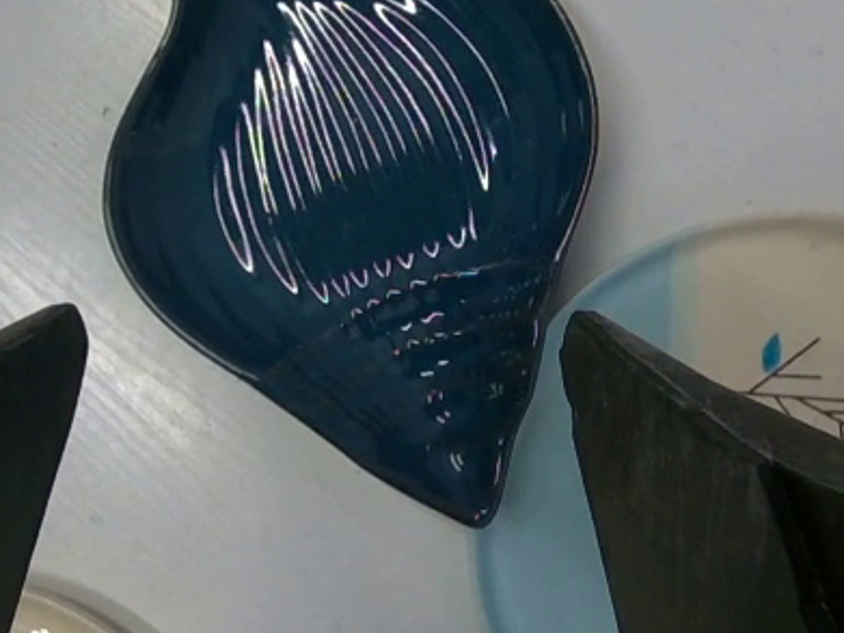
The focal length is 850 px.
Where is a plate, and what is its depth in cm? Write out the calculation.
Pixel: (348, 167)
Opposite edges: (122, 120), (563, 242)
Size in the image = √((563 - 122)² + (242 - 120)²) = 458 px
Physical size ≈ 14.7 cm
Depth = focal length × physical size / size in the image = 850 × 14.7 / 458 = 27.3 cm
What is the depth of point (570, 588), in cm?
27.2
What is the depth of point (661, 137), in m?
0.288
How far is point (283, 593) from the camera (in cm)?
28.4
